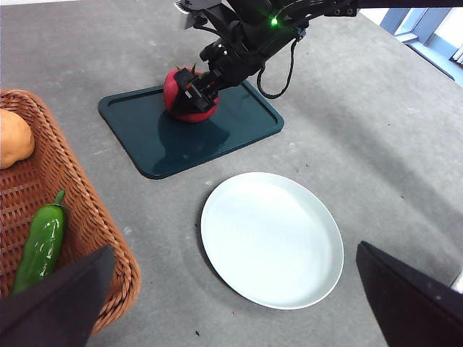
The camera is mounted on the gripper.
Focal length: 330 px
(1) Would pulling the green pepper near [42, 247] toward the tomato near [171, 88] mean dragging it to the right in the image?
Solution: Yes
(2) Reading the objects left to right like words in a sentence, does the tomato near [171, 88] come after or before the green pepper near [42, 247]?
Solution: After
(3) If both were identical tools, which would look larger to this wrist camera, the green pepper near [42, 247] or the tomato near [171, 88]?
Solution: The green pepper
